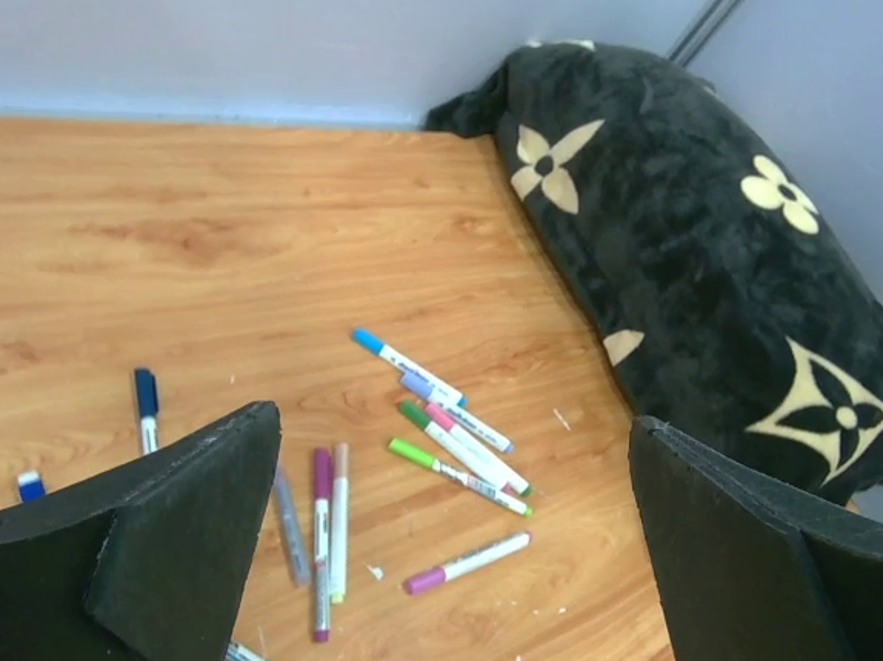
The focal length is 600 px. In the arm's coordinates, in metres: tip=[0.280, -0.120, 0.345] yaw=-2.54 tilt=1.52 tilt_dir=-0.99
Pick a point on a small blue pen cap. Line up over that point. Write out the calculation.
Small blue pen cap: at (145, 383)
Spot straight below the gripper: (251, 647)
Offset right in the picture: about -0.116 m
Offset up in the picture: about 0.166 m
Picture right, in the arm's axes = (cos(yaw), sin(yaw)) = (cos(-2.54), sin(-2.54)) = (-0.824, -0.566)
Picture up, in the arm's axes = (-sin(yaw), cos(yaw)) = (0.566, -0.824)
Move = offset right * picture right + offset up * picture up = -0.116 * (-0.824, -0.566) + 0.166 * (0.566, -0.824) = (0.190, -0.071) m
Target = tip + move = (0.280, -0.120) + (0.190, -0.071) = (0.470, -0.191) m
Distance to move = sqrt(0.190^2 + (-0.071)^2) = 0.203 m
Already lined up (within 0.02 m)? 0.203 >= 0.02, so no
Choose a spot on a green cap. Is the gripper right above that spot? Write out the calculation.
Green cap: at (402, 448)
Spot straight below the gripper: (251, 647)
Offset right in the picture: about 0.090 m
Offset up in the picture: about 0.163 m
Picture right, in the arm's axes = (cos(yaw), sin(yaw)) = (cos(-2.54), sin(-2.54)) = (-0.824, -0.566)
Picture up, in the arm's axes = (-sin(yaw), cos(yaw)) = (0.566, -0.824)
Move = offset right * picture right + offset up * picture up = 0.090 * (-0.824, -0.566) + 0.163 * (0.566, -0.824) = (0.018, -0.185) m
Target = tip + move = (0.280, -0.120) + (0.018, -0.185) = (0.298, -0.305) m
Distance to move = sqrt(0.018^2 + (-0.185)^2) = 0.186 m
Lined up (within 0.02 m)? 0.186 >= 0.02, so no
